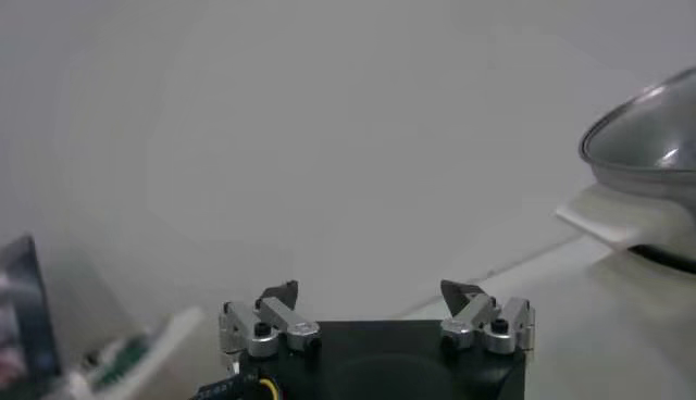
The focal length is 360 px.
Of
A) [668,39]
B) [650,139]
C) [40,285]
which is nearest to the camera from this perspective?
[650,139]

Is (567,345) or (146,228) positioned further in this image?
(146,228)

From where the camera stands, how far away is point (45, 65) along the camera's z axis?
1.899ft

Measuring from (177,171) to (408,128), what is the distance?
1.294 ft

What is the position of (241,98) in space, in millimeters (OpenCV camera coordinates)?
(-175, -167, 569)

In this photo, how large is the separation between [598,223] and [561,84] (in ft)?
1.236

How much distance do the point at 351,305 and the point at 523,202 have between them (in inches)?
13.71

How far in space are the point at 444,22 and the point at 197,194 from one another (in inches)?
19.04

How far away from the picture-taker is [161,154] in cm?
60.3

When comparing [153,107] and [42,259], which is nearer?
[153,107]

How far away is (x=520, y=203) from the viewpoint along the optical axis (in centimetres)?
58.8

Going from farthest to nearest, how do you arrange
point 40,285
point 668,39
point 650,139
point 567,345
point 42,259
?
point 42,259
point 40,285
point 668,39
point 567,345
point 650,139

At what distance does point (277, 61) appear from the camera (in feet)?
1.806

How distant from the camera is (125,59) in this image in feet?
1.856

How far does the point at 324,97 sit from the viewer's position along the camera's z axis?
560mm

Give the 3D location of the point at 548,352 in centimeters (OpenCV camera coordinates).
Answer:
(22.9, 17.3, 41.2)

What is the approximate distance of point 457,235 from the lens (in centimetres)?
60.9

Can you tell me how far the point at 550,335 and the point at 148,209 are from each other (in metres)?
0.654

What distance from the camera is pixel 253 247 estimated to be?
63.8 centimetres

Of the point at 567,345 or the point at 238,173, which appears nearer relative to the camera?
the point at 567,345

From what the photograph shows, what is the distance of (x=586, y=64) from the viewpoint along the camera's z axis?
0.525 meters

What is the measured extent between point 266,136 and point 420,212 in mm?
283

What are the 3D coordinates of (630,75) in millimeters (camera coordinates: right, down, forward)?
(415, -190, 525)
